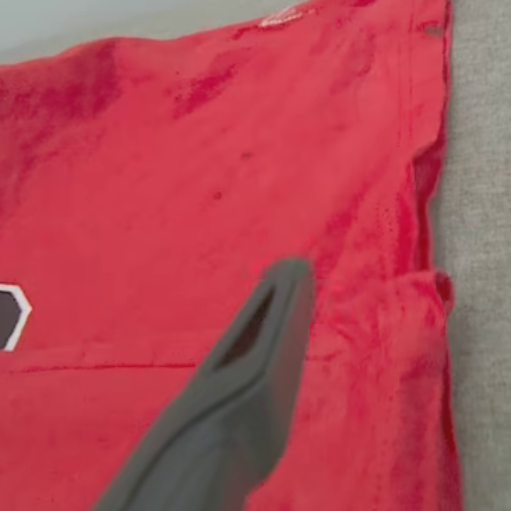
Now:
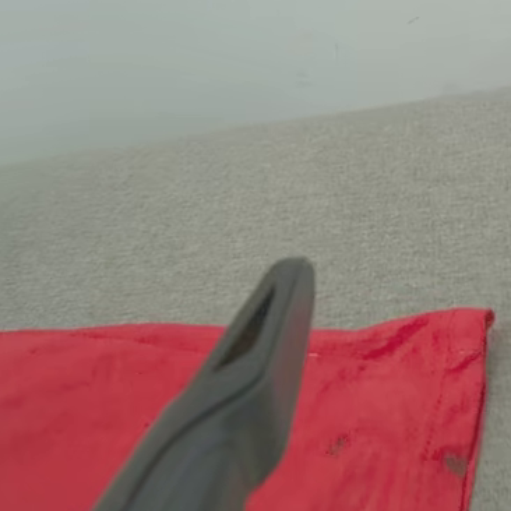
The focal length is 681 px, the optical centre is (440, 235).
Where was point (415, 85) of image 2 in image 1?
out of view
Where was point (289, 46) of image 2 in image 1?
out of view
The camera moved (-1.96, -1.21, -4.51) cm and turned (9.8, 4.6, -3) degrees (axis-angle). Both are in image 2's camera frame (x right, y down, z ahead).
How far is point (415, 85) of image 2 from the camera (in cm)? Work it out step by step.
In image 1: out of view, so can't triangulate
Estimated depth ≈ 60.8 cm
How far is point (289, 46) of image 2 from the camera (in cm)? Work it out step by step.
In image 1: out of view, so can't triangulate
Estimated depth ≈ 58.8 cm
